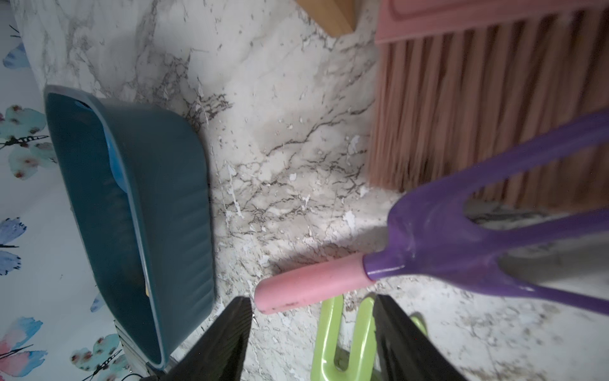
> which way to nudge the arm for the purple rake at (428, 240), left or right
Right.
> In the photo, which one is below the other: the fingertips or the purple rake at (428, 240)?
The fingertips.
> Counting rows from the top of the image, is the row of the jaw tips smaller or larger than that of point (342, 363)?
Smaller.
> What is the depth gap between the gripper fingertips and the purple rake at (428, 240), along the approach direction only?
0.8 centimeters.
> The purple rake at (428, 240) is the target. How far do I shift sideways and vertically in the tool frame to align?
Right 5.0 centimeters; up 3.1 centimeters.
